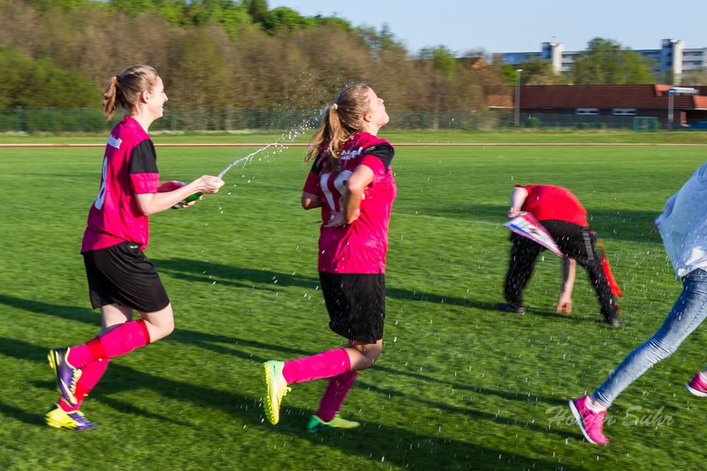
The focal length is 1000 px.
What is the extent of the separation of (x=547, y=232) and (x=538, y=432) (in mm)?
2598

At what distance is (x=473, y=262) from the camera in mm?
10306

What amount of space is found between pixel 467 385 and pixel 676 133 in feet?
211

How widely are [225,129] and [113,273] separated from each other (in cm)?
6248

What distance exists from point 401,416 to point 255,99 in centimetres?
7083

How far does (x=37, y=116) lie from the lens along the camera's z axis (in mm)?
59108

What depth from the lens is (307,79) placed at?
78815 mm

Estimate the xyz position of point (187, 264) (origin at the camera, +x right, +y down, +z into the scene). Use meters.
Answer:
(-1.67, 0.29, 10.00)

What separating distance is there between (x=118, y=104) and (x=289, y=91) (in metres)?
74.5

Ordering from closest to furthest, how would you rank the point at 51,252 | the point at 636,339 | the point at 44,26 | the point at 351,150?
the point at 351,150 < the point at 636,339 < the point at 51,252 < the point at 44,26

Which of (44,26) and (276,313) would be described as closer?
(276,313)

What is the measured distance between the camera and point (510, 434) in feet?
16.0

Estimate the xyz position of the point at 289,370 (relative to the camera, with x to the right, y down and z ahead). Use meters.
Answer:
(-0.29, 0.61, 4.51)

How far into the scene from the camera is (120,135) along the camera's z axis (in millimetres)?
4479

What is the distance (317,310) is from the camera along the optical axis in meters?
7.83

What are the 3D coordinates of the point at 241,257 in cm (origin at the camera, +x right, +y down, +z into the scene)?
(-118, 23, 1045)

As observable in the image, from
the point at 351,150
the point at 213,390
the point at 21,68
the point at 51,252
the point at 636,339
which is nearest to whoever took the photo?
the point at 351,150

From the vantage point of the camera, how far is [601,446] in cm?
472

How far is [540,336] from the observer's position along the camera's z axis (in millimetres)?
7028

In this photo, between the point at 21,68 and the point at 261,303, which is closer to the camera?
the point at 261,303

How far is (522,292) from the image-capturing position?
7.78m

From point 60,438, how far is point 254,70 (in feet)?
241

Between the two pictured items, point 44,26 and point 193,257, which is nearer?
point 193,257
